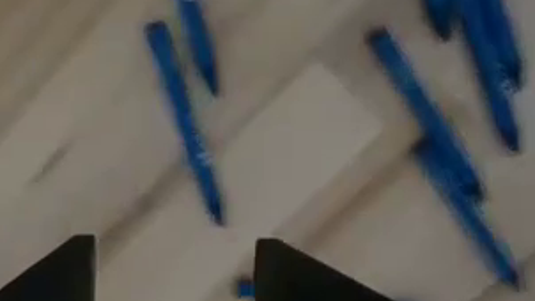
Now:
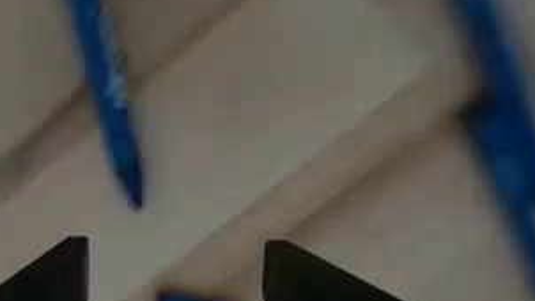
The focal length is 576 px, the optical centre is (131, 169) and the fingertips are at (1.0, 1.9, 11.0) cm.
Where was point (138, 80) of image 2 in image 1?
[216, 150]
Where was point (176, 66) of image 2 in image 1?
[237, 140]
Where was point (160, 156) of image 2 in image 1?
[232, 193]
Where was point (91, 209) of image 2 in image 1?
[192, 231]
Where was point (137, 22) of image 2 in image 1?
[213, 118]
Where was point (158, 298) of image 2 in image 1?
[237, 284]
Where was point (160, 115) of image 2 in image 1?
[230, 169]
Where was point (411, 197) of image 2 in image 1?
[390, 206]
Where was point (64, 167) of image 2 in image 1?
[173, 206]
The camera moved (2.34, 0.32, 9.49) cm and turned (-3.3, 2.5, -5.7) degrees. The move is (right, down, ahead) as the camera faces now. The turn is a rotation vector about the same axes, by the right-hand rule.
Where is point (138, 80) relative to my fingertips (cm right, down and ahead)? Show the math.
Same point in image 1: (216, 150)
Lens distortion: small
With the camera's turn undone = (216, 150) rotated by (3.3, -2.5, 5.7) degrees = (194, 124)
Parallax in x = 194 − 138 = 56 px
Pixels from centre = 194 − 131 = 63 px
Depth = (focal length × move right − pixels from centre × move ahead) / parallax = (576 × 2.34 − 63 × 9.49) / 56 = (1347.84 − 597.87) / 56 = 749.97 / 56 = 13.4 cm
Right of the camera = (x − centre x) × depth / focal length = (138 − 131) × 13.4 / 576 = 0.2 cm
Down from the camera = (y − centre y) × depth / focal length = (80 − 169) × 13.4 / 576 = -2.1 cm
Offset = (right, down, depth) − fingertips = (0.2, -2.1, 13.4) − (1.0, 1.9, 11.0) = (-0.8, -4.0, 2.4) cm
Between the fingers? no
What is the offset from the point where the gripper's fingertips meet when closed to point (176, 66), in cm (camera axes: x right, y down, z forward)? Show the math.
Same point in image 1: (237, 140)
Lens distortion: small
With the camera's turn undone = (237, 140) rotated by (3.3, -2.5, 5.7) degrees = (216, 116)
Parallax in y = 116 − 66 = 50 px
Pixels from centre = 116 − 169 = -53 px
Depth = (focal length × move down − pixels from centre × move ahead) / parallax = (576 × 0.32 − (-53) × 9.49) / 50 = (184.32 − (-502.97)) / 50 = 687.29 / 50 = 13.7 cm
Right of the camera = (x − centre x) × depth / focal length = (176 − 131) × 13.7 / 576 = 1.1 cm
Down from the camera = (y − centre y) × depth / focal length = (66 − 169) × 13.7 / 576 = -2.4 cm
Offset = (right, down, depth) − fingertips = (1.1, -2.4, 13.7) − (1.0, 1.9, 11.0) = (0.1, -4.3, 2.7) cm
Between the fingers? no
